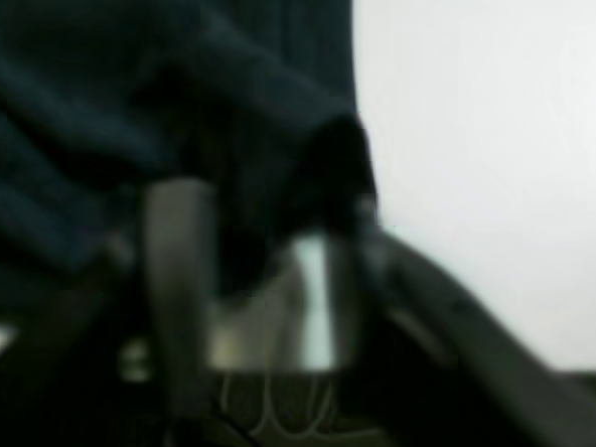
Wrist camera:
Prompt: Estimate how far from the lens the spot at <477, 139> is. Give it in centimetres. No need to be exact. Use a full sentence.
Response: The range from the camera to the spot at <477, 139> is 13 centimetres.

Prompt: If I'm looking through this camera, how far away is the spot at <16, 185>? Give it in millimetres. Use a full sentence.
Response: From the lens, the spot at <16, 185> is about 123 millimetres away.

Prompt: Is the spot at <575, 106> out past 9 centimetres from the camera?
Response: yes

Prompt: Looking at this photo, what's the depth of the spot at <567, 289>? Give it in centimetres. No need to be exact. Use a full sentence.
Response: The spot at <567, 289> lies at roughly 13 centimetres from the camera.

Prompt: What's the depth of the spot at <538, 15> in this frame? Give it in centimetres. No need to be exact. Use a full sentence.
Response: The camera sees the spot at <538, 15> at a depth of 13 centimetres.

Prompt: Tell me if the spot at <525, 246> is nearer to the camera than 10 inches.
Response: yes

